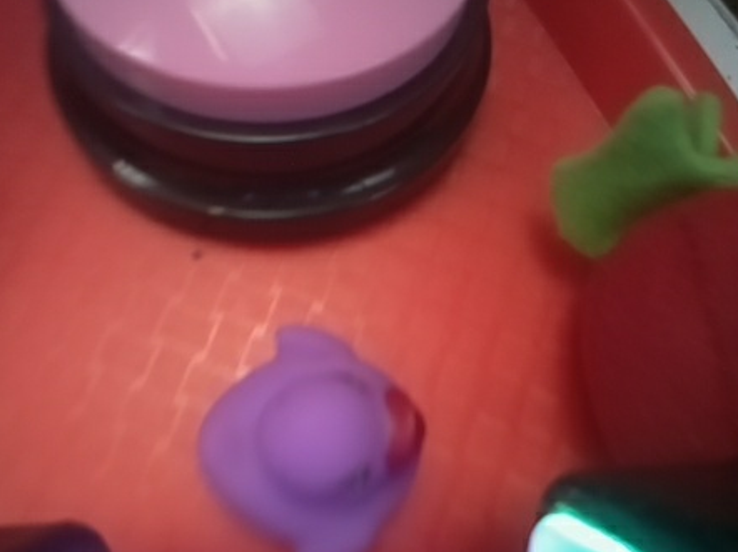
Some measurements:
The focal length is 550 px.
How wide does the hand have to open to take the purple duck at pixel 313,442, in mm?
30
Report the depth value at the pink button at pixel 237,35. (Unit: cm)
8.1
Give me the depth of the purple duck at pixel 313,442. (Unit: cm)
7.4
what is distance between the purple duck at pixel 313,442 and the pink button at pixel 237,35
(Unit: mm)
61
